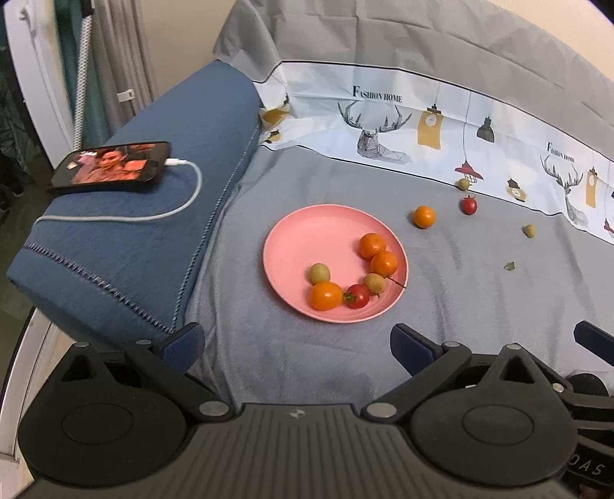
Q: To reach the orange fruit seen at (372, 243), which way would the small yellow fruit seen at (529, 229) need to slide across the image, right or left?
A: left
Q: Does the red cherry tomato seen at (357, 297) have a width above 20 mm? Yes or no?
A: yes
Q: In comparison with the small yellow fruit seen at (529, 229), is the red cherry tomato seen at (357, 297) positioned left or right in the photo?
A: left
